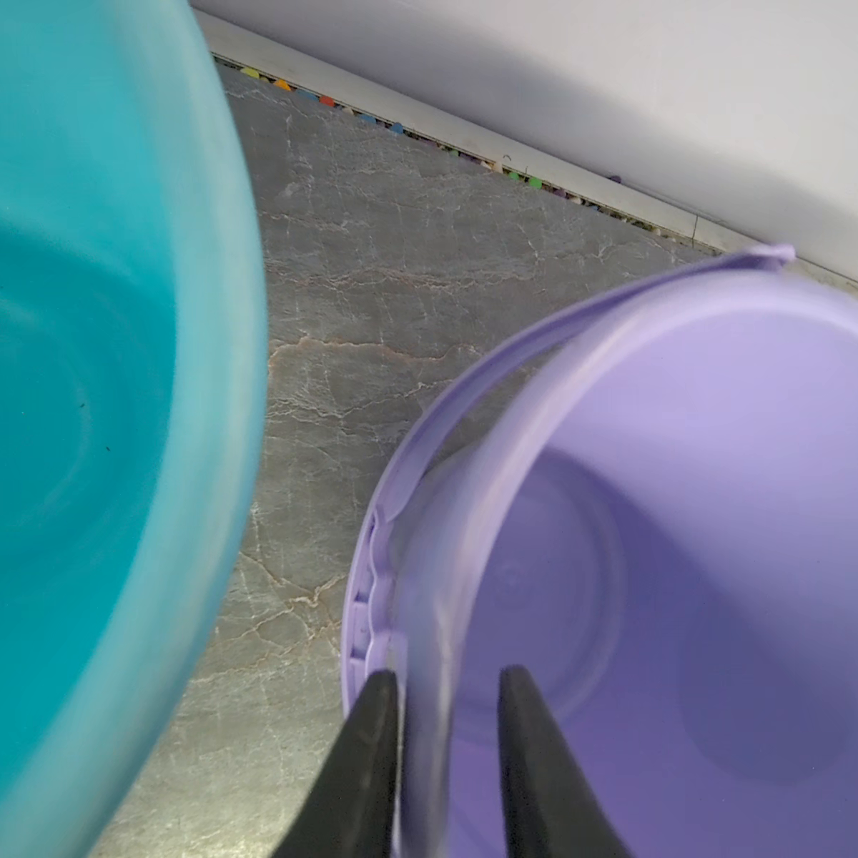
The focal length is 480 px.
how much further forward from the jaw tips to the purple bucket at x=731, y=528 7.9 centimeters
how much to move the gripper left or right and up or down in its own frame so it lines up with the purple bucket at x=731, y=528 Right by 10.7 centimeters, down by 2.4 centimeters
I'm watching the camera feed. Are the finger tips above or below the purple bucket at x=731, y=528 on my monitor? Below
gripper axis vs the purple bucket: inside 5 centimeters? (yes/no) No
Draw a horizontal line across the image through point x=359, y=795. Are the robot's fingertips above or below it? Above
